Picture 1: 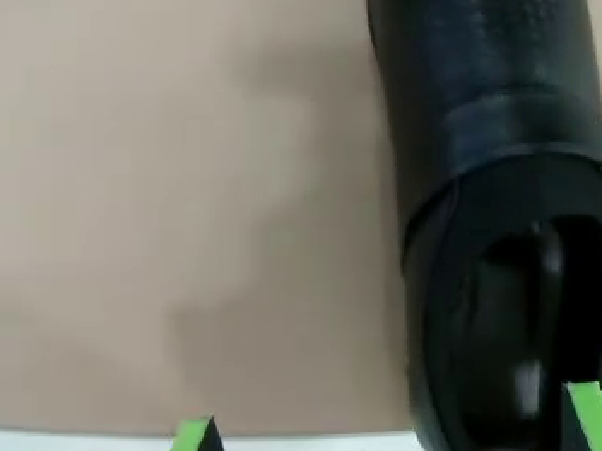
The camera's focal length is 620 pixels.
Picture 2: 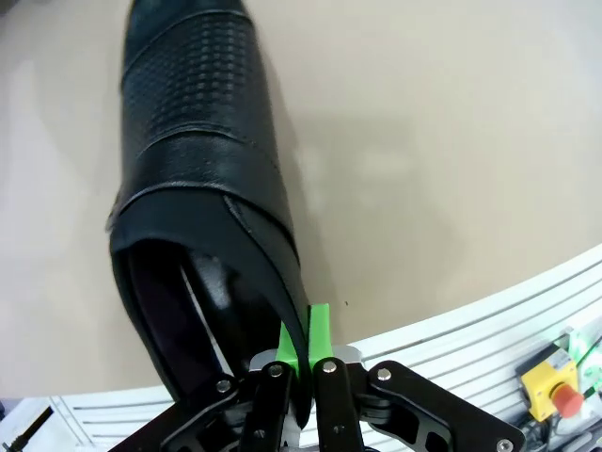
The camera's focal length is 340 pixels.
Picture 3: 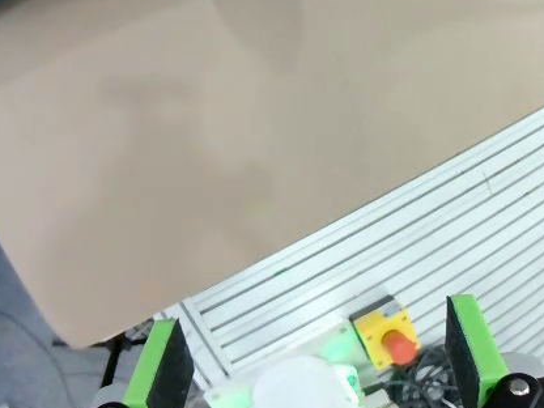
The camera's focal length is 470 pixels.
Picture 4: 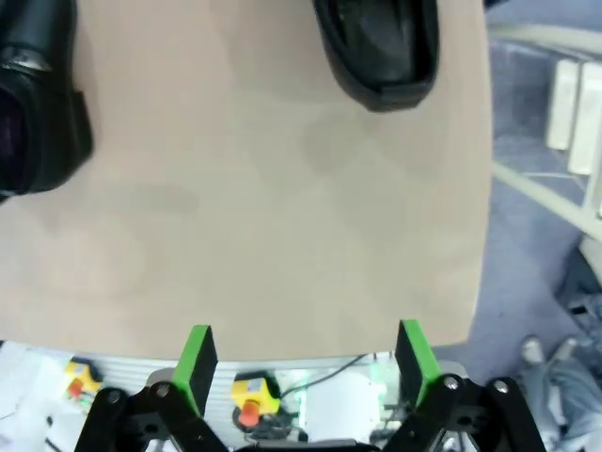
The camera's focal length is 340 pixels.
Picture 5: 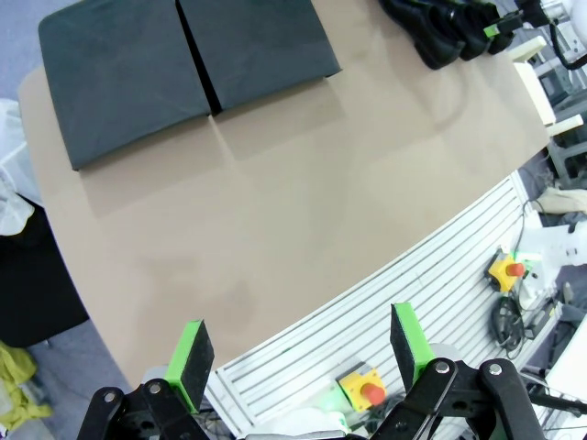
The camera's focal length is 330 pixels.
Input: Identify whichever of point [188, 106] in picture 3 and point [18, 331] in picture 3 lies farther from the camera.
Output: point [18, 331] in picture 3
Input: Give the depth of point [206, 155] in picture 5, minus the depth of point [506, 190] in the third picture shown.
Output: -0.199m
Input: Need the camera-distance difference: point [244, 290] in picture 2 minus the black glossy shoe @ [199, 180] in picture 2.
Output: 0.048m
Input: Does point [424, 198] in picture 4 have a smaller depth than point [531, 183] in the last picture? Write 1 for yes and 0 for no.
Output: 1
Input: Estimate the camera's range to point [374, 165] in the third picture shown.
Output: 0.496m
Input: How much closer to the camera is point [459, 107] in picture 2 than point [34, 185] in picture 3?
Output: 0.250m
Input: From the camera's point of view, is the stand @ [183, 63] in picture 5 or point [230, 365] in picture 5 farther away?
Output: point [230, 365] in picture 5
